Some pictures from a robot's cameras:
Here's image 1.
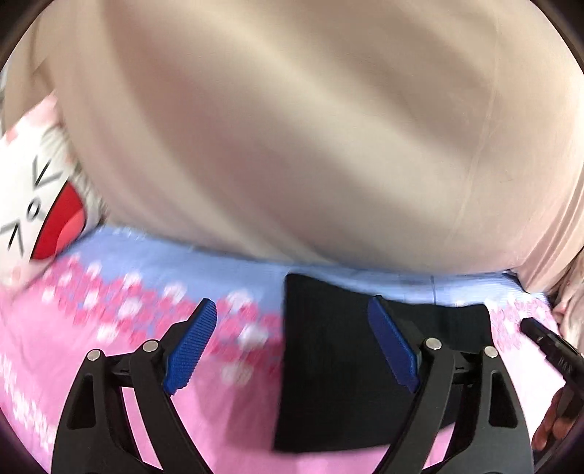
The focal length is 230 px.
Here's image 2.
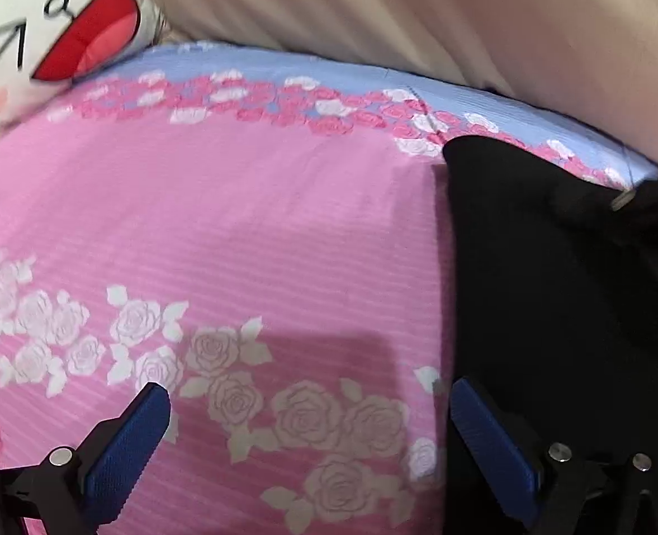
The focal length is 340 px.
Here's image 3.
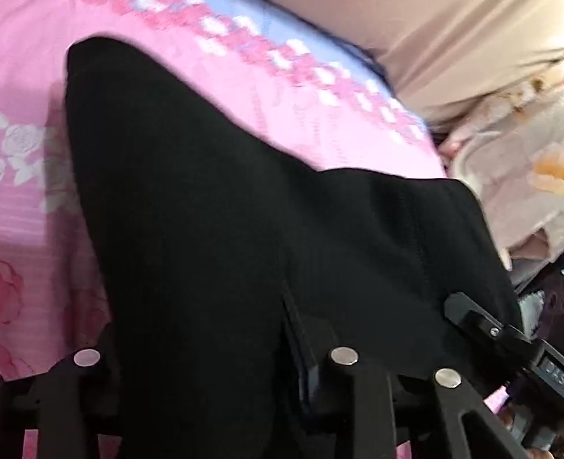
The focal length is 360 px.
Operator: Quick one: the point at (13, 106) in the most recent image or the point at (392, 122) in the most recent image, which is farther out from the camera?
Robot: The point at (392, 122) in the most recent image, by depth.
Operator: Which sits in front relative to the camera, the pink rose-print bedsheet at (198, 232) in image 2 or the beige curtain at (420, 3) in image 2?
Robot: The pink rose-print bedsheet is closest.
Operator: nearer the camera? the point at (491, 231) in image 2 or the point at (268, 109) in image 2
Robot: Should be the point at (491, 231) in image 2.
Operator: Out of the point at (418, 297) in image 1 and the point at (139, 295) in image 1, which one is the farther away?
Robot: My answer is the point at (418, 297) in image 1.
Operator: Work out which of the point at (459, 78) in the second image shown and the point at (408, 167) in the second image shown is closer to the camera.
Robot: The point at (408, 167) in the second image shown, by the look of it.
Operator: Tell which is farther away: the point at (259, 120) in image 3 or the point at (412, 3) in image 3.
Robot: The point at (412, 3) in image 3 is further.
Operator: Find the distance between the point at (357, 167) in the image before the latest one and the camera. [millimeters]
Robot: It's about 225 millimeters away.
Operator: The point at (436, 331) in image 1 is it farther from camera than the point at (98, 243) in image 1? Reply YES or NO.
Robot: NO.
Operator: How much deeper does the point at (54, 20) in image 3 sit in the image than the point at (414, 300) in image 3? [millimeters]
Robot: Roughly 36 millimeters.
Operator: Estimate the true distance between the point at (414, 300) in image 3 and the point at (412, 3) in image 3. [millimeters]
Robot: Straight line: 533 millimeters.
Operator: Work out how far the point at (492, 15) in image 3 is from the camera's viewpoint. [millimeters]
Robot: The point at (492, 15) in image 3 sits about 499 millimeters away.
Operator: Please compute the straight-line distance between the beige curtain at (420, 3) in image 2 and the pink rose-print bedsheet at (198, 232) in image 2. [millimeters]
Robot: Approximately 344 millimeters.
